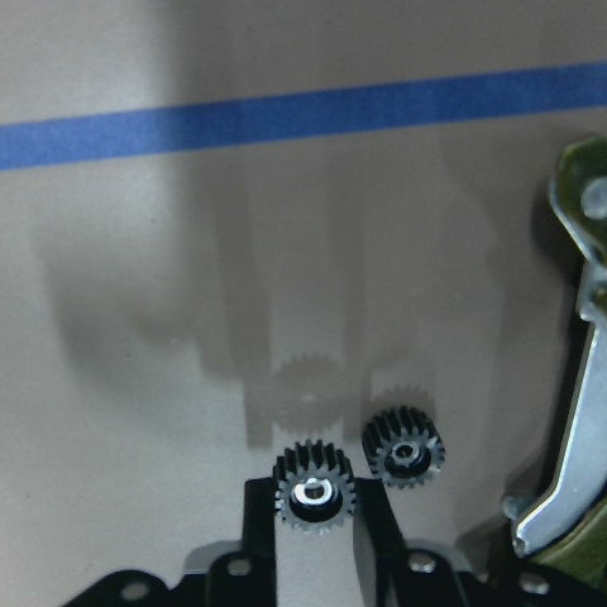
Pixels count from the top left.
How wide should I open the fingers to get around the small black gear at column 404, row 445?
Close to 2.0cm.
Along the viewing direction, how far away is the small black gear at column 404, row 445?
Looks like 16.6cm.
